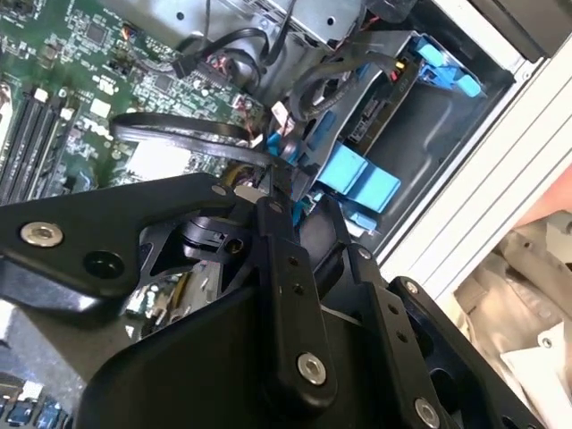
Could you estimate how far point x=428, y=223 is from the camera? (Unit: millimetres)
450

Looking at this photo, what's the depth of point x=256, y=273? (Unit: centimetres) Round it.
9

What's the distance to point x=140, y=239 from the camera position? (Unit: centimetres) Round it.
8

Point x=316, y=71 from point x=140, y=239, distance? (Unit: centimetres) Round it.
12

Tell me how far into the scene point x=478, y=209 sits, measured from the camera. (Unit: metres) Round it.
0.45

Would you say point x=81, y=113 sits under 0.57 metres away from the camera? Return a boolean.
true

